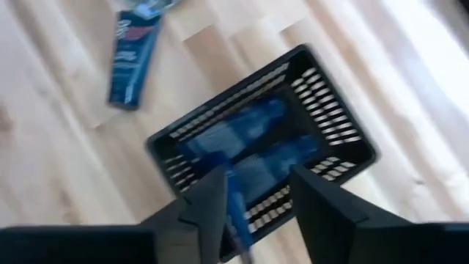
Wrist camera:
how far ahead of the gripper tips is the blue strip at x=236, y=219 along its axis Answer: 2.2 inches
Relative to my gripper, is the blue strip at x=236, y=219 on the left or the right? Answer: Left
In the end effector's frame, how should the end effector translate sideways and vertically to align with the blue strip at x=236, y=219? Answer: Left 0.5 inches, then down 2.9 inches
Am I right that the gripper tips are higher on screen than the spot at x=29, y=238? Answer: Yes
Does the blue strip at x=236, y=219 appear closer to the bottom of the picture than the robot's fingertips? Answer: Yes
